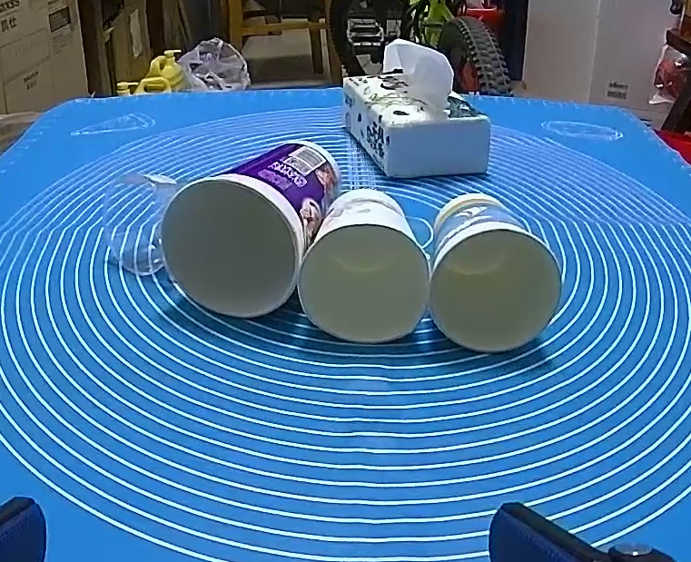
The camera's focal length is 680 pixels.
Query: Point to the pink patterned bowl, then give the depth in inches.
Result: I can't spot any pink patterned bowl.
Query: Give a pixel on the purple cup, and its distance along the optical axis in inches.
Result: 240,233, 13.6 inches
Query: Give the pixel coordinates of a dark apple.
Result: This image doesn't seem to have a dark apple in it.
